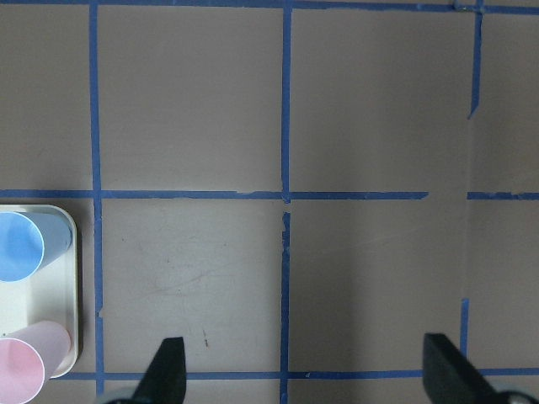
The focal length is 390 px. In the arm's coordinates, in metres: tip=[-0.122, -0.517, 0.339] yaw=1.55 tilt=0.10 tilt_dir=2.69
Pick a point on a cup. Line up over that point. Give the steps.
Cup: at (27, 235)
Where the gripper would land: (272, 241)
Error right in the image ~ -0.303 m
Error up in the image ~ 0.019 m
Image right, in the arm's axes = (cos(yaw), sin(yaw)) = (cos(1.55), sin(1.55)) = (0.021, 1.000)
Image up, in the arm's axes = (-sin(yaw), cos(yaw)) = (-1.000, 0.021)
Move = error right * image right + error up * image up = -0.303 * (0.021, 1.000) + 0.019 * (-1.000, 0.021) = (-0.025, -0.303) m
New position = tip + move = (-0.122, -0.517) + (-0.025, -0.303) = (-0.147, -0.820) m
Length of the move = sqrt((-0.025)**2 + (-0.303)**2) = 0.304 m
Already lined up (within 0.02 m)? 0.304 >= 0.02, so no
